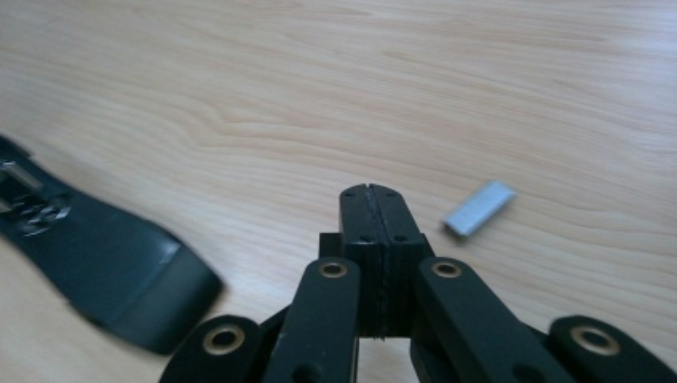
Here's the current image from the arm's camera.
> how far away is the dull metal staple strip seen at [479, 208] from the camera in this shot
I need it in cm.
Looks like 16.1 centimeters.
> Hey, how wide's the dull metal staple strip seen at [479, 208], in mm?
Around 13 millimeters across.
